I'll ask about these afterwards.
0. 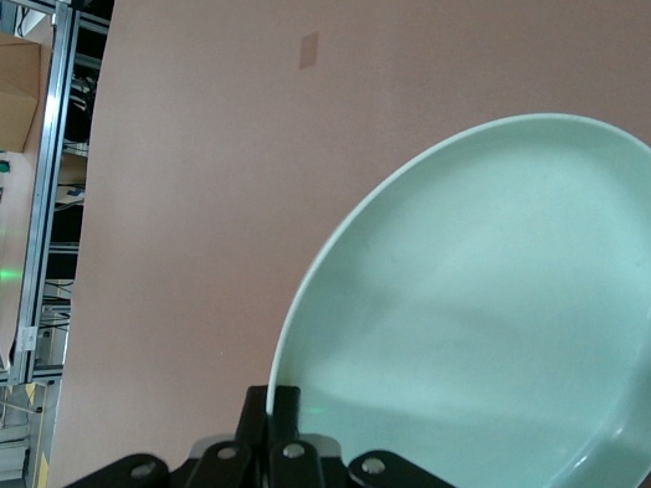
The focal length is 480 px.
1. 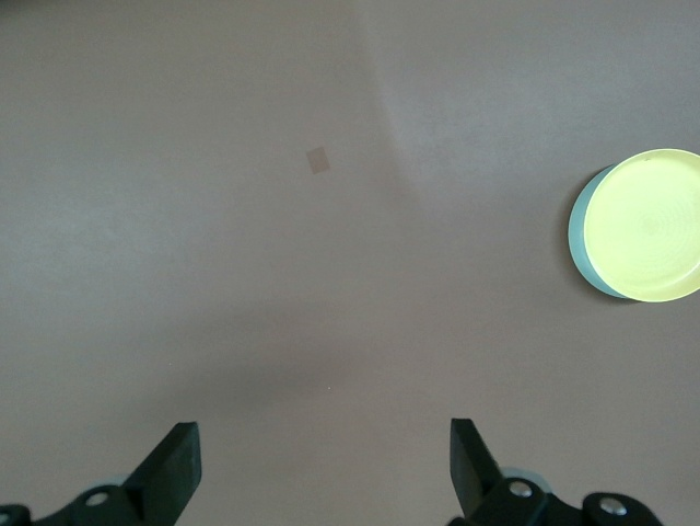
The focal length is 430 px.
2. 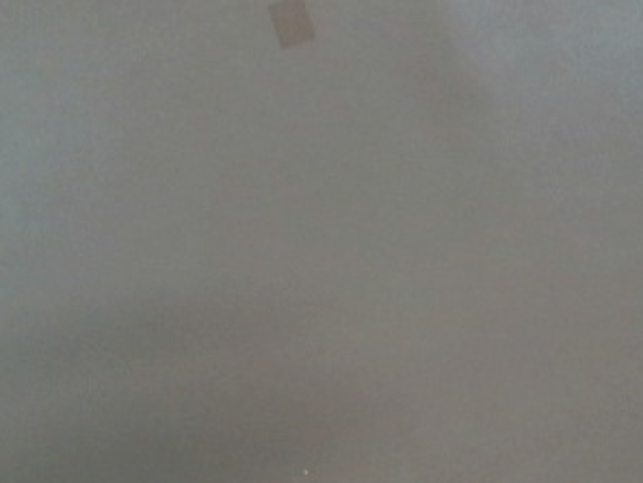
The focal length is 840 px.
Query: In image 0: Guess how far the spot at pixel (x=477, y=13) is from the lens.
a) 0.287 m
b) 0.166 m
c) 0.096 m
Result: a)
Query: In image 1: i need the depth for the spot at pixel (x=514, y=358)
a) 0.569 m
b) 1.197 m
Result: a)
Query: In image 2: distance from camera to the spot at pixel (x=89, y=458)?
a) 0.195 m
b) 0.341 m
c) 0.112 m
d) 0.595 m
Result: d)
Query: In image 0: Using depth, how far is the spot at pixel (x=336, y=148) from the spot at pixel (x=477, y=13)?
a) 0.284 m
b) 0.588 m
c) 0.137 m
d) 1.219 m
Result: c)
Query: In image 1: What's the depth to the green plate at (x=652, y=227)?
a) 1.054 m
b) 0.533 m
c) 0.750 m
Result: b)
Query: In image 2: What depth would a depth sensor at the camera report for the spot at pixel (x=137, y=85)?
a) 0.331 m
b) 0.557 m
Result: b)
